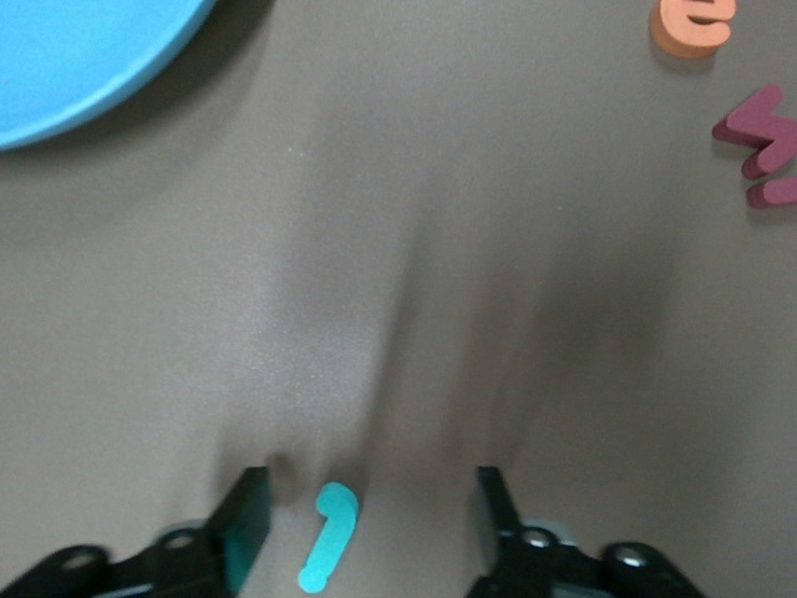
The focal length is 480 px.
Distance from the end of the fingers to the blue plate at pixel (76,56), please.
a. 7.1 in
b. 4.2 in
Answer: a. 7.1 in
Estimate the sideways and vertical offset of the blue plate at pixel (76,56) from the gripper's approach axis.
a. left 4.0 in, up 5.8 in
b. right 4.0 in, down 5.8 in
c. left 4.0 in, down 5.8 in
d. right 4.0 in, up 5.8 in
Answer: a. left 4.0 in, up 5.8 in
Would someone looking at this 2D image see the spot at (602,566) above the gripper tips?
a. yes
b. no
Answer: b. no
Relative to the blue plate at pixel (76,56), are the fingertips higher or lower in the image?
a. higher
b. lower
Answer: b. lower
